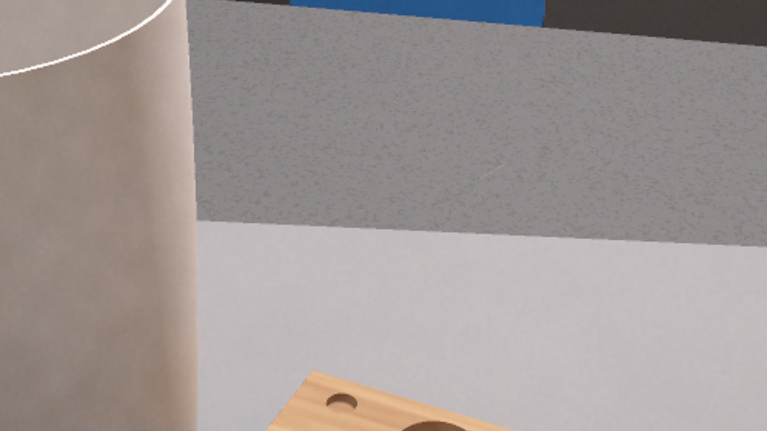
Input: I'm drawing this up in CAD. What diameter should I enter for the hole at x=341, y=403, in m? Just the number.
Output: 0.01
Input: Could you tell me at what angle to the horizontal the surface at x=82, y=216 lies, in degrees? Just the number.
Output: 89
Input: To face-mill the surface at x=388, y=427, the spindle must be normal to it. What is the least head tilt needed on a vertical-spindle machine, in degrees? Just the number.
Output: 0
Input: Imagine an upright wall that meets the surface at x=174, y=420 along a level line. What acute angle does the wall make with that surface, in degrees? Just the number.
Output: 4
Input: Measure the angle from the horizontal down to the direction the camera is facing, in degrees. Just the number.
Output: 32
